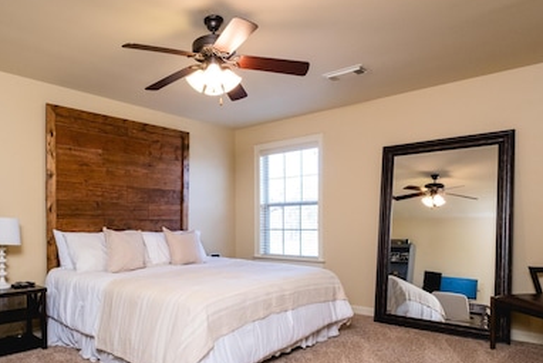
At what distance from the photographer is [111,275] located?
323 cm

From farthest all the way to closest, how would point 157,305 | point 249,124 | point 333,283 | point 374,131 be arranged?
point 249,124 > point 374,131 > point 333,283 > point 157,305

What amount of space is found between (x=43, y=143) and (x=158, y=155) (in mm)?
1388

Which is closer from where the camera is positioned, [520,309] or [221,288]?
[221,288]

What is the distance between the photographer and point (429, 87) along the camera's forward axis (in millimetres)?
4645

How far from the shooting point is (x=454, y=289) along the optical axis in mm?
4231

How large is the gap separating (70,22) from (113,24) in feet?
0.95

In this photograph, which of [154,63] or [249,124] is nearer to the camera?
[154,63]

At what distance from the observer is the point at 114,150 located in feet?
14.3

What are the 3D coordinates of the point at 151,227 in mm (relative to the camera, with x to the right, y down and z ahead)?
(-1436, 541, 4653)

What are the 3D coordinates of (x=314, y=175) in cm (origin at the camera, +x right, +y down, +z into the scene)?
(51, -5, 538)

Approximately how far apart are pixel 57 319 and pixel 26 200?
1.18 m

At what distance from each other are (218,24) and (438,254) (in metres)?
3.09

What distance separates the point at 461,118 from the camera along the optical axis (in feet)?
14.7

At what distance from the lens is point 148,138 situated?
475cm

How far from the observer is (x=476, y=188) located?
14.1ft

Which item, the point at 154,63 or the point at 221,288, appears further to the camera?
the point at 154,63

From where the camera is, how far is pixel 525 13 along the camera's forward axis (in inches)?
124

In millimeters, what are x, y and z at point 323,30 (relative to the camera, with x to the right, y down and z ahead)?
(339, -1064, 3145)

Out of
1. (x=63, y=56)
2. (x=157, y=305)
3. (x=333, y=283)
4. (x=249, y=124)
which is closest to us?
(x=157, y=305)

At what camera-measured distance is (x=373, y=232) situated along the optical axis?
4879 mm

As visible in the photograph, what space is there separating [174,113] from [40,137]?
1.74 m

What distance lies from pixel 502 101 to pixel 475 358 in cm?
234
